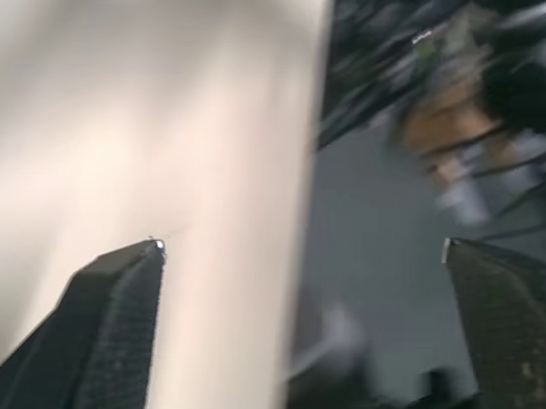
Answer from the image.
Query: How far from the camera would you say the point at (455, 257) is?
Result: Approximately 10.2 centimeters.
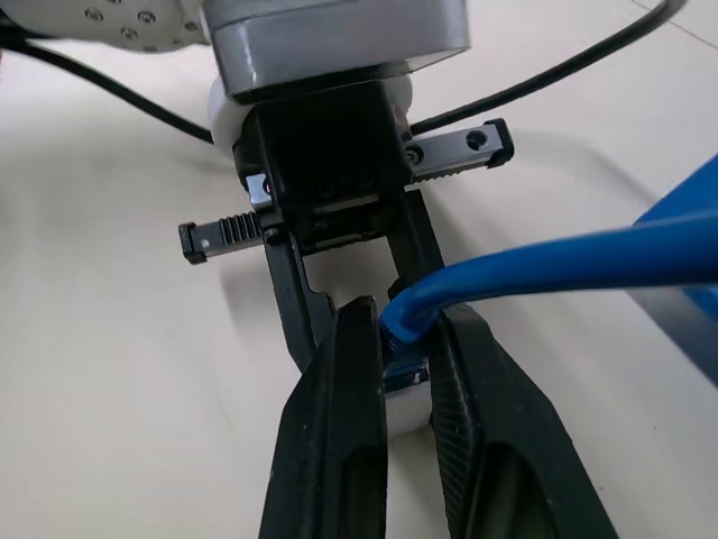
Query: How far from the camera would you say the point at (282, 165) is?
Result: Approximately 11.2 centimeters.
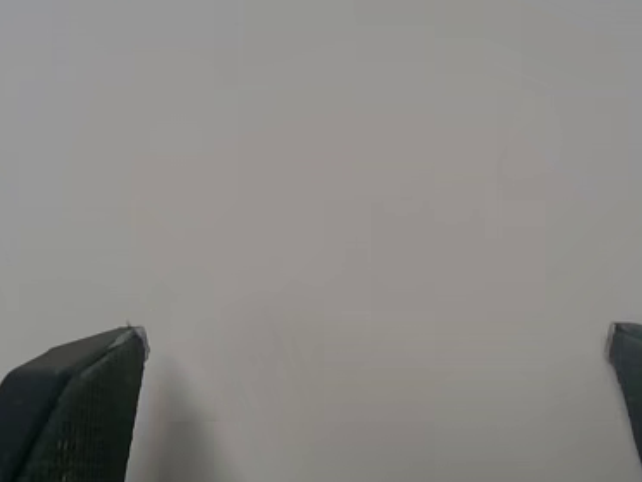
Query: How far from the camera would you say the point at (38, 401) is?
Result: Approximately 6.9 centimeters.
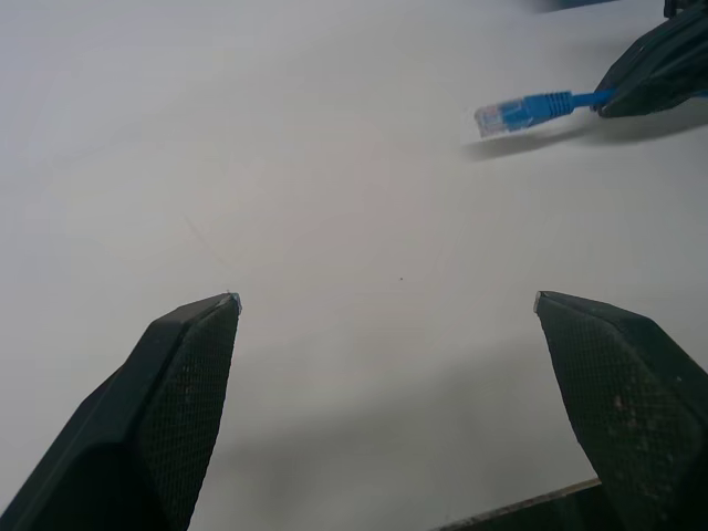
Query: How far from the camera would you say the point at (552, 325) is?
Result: Approximately 9.5 centimeters.
